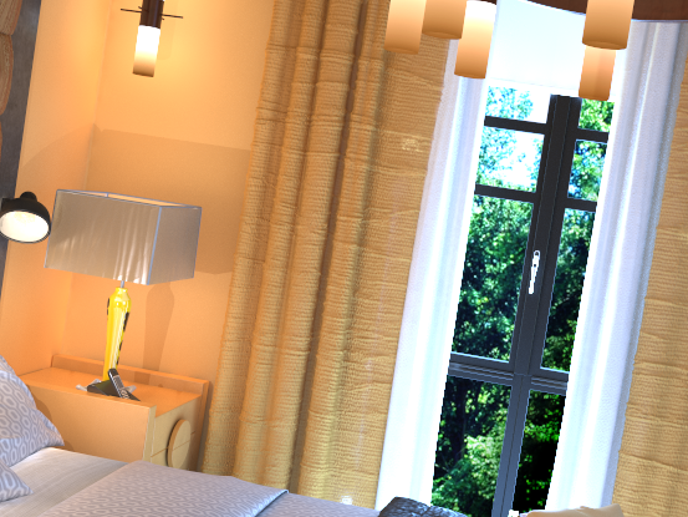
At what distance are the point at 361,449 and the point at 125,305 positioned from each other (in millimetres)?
1118

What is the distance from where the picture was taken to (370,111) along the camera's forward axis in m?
4.41

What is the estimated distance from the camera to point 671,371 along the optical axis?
14.0 ft

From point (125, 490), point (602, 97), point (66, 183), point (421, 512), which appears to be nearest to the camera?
point (602, 97)

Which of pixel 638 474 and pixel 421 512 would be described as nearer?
pixel 421 512

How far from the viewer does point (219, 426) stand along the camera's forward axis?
4600mm

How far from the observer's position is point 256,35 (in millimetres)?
4707

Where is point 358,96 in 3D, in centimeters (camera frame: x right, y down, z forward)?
(6, -65, 442)

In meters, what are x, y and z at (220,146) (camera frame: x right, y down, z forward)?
(-0.53, -0.48, 4.76)

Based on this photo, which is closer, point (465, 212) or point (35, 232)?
point (35, 232)

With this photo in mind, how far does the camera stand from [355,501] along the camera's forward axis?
456 cm

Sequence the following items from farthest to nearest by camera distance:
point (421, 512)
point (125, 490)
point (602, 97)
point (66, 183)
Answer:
point (66, 183) → point (421, 512) → point (125, 490) → point (602, 97)

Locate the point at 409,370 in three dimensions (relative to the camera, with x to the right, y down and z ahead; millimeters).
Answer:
(267, 451, 4453)

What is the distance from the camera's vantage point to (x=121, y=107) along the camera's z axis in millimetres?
4840

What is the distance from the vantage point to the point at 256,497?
3558mm

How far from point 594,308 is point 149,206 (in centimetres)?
178

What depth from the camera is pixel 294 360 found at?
177 inches

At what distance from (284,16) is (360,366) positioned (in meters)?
1.46

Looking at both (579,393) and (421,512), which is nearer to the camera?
(421,512)

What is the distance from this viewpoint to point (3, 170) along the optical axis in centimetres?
408

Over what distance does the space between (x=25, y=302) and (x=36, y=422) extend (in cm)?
85

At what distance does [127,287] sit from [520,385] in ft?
5.80

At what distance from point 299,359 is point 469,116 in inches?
47.3
